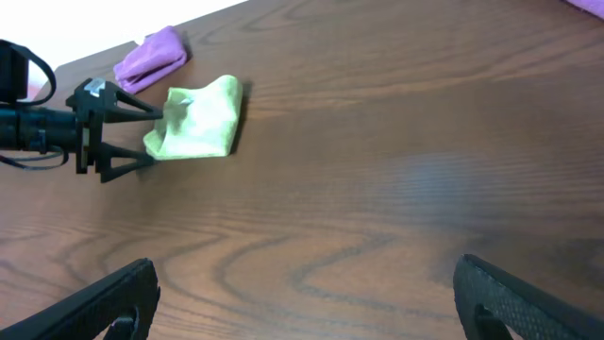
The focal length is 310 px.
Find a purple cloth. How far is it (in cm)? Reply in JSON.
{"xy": [158, 57], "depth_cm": 60.9}
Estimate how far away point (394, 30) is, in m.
0.441
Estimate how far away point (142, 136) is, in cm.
55.3
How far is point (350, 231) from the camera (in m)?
0.315
